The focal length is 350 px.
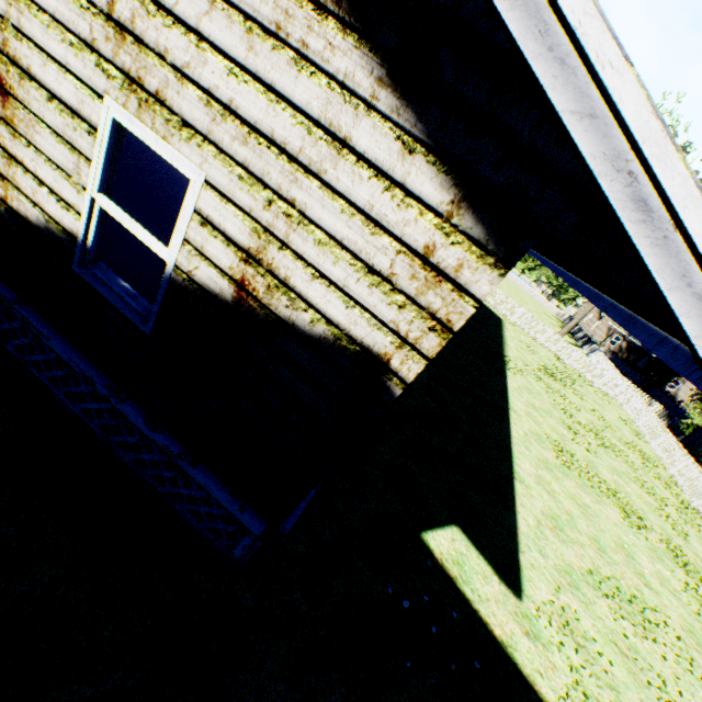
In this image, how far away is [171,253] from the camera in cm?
290

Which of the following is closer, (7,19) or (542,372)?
(7,19)

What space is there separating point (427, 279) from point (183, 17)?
2310 mm

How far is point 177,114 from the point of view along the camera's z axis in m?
2.50

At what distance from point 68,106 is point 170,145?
1.07 m

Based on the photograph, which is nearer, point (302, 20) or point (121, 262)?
point (302, 20)

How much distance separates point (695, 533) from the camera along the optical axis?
45.3ft

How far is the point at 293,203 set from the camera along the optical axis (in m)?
2.39

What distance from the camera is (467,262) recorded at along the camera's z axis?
6.89ft

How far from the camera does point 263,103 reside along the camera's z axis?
2.25 meters

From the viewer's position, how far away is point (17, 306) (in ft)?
12.4

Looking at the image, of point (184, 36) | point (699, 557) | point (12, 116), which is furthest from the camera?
point (699, 557)

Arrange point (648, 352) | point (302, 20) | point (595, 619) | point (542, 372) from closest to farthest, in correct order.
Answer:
point (302, 20)
point (595, 619)
point (542, 372)
point (648, 352)

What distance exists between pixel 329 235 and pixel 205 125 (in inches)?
46.3

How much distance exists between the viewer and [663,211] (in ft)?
4.32

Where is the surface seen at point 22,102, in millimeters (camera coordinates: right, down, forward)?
(-2797, -2115, 2988)

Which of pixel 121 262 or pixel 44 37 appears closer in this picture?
pixel 44 37

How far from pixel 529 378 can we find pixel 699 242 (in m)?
17.7

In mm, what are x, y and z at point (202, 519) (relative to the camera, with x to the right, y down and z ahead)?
(-1813, 2054, 4281)

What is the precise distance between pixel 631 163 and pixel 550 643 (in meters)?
7.47

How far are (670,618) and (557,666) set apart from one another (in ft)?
17.5

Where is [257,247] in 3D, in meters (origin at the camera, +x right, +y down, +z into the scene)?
(-0.69, -0.77, 2.59)

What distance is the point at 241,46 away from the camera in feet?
7.19
